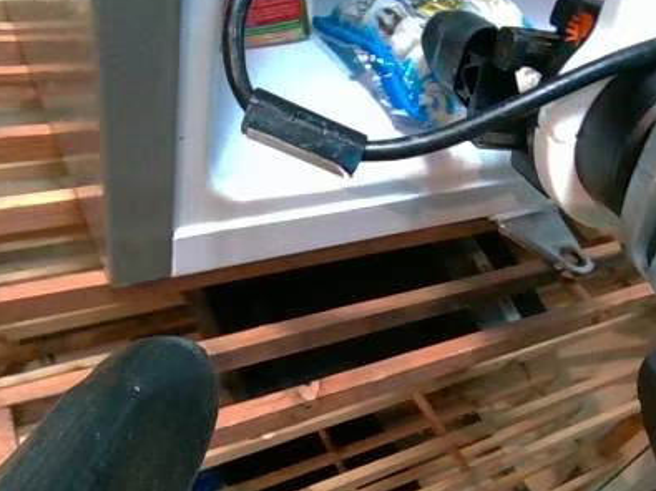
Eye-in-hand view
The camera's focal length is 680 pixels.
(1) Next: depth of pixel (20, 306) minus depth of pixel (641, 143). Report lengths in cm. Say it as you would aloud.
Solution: Eight centimetres.
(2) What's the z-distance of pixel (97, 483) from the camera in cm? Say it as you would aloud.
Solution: Six centimetres.
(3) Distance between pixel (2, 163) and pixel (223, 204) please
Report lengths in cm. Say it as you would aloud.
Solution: Twelve centimetres.
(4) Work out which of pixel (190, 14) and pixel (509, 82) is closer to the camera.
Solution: Pixel (190, 14).
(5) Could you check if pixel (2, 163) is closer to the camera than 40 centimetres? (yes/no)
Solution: Yes.
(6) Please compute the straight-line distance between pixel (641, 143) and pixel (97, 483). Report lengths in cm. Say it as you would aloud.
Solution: Fifteen centimetres.
